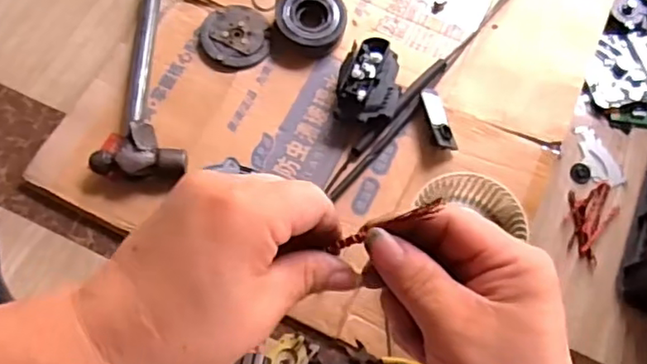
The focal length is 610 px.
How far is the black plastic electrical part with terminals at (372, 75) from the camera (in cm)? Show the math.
Edges: (367, 38), (367, 122)
Real size ≈ 12.2 cm
Apparent size = 122 - 38 = 84 px
Distance = focal length · real size / apparent size = 610 · 12.2 / 84 = 88.6 cm
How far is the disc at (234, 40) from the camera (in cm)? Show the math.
Edges: (198, 36), (269, 36)
Real size ≈ 10.8 cm
Apparent size = 269 - 198 = 71 px
Distance = focal length · real size / apparent size = 610 · 10.8 / 71 = 92.8 cm
